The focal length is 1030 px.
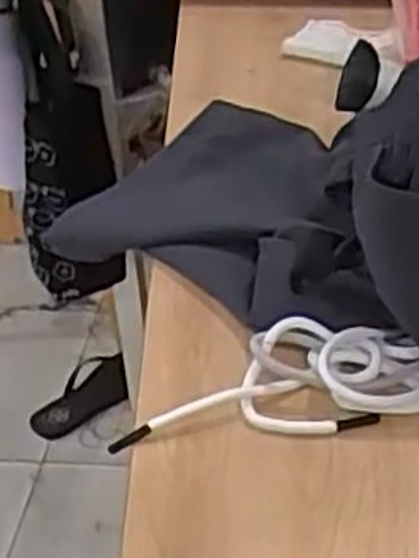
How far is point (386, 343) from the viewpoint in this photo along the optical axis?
550 millimetres

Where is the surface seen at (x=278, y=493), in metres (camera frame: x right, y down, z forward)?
(0.033, 0.102, 0.481)

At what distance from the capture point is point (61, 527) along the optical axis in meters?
1.496

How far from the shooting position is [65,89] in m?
1.343

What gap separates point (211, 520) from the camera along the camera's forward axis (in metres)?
0.469

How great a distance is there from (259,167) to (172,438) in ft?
0.858

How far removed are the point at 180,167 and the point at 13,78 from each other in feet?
2.131

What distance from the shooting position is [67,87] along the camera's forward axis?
1.347m

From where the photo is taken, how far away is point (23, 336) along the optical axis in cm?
190.7

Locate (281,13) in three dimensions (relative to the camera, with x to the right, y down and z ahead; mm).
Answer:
(68, -244, 982)

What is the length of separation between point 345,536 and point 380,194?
0.166 meters

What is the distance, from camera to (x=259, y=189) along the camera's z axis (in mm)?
703

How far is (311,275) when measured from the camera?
58.8cm

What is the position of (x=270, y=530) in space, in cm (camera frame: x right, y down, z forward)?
(2.8, 11.5, 46.0)

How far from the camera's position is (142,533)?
1.544ft

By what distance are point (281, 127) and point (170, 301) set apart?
0.672ft

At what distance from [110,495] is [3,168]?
49.2 centimetres
